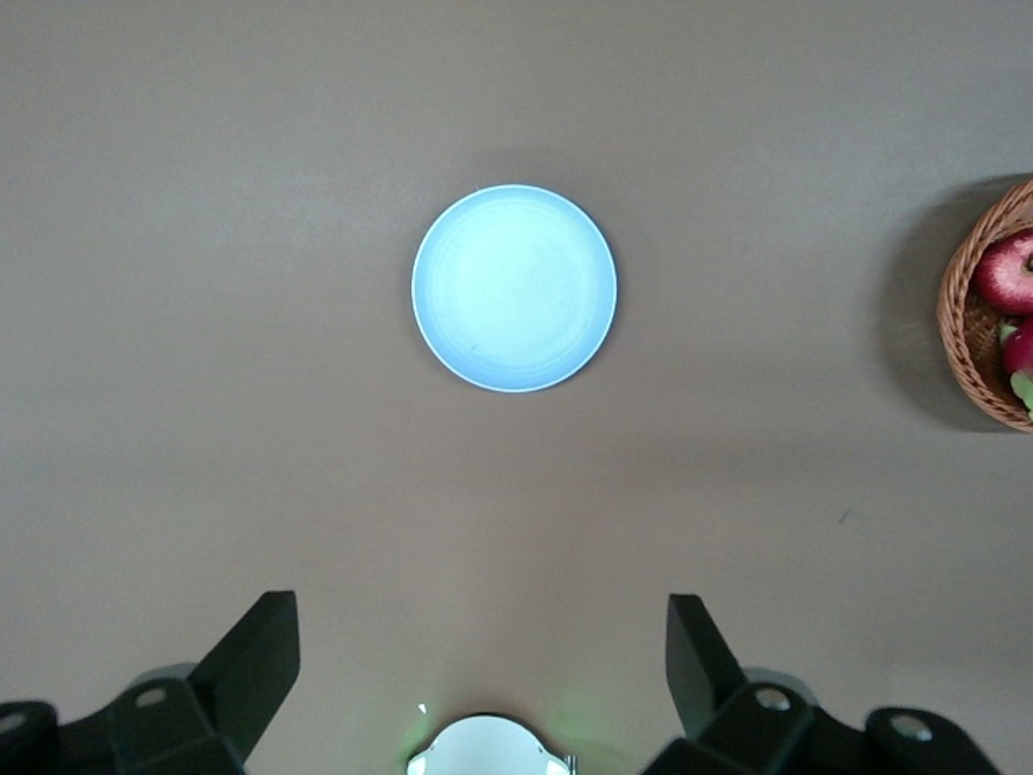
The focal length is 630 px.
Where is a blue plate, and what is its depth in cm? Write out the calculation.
Location: (514, 289)
Edges: (514, 184), (514, 393)
Size in the image = 393 − 184 = 209 px
True size ≈ 20.3 cm
Depth = focal length × true size ÷ size in the image = 630 × 20.3 ÷ 209 = 61.2 cm
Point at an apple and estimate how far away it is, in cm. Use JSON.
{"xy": [1009, 272], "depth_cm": 53.0}
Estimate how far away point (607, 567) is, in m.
0.681
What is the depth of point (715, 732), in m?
0.095
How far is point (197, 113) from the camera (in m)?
0.609
